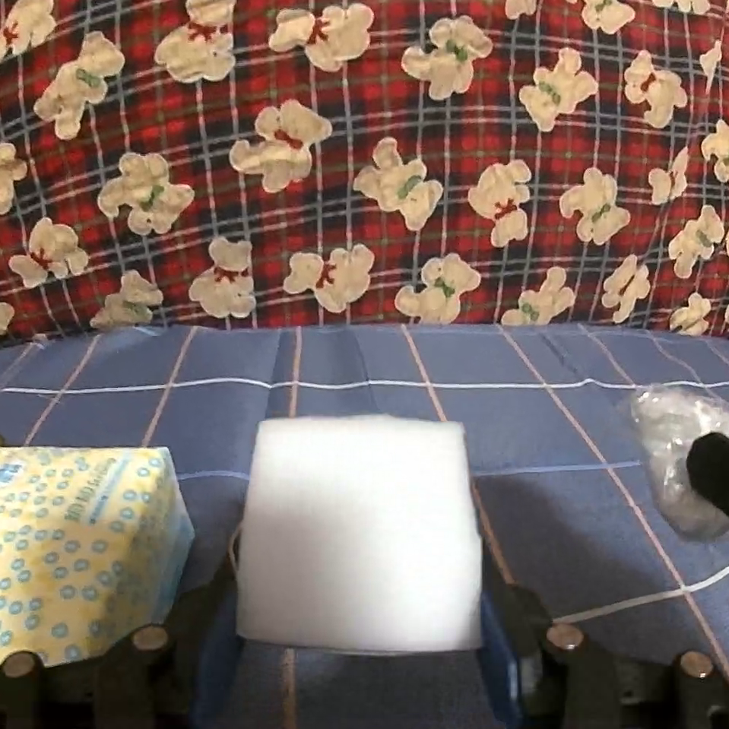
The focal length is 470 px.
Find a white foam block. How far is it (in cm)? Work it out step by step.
Pixel: (359, 530)
Opposite edges: (237, 535), (480, 535)
Span in the image = 480 − 237 = 243 px
Physical span ≈ 5.5 cm
Depth = focal length × physical span ÷ span in the image = 470 × 5.5 ÷ 243 = 10.6 cm
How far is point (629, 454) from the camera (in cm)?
25.4
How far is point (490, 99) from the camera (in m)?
0.291
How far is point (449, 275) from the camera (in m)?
0.387
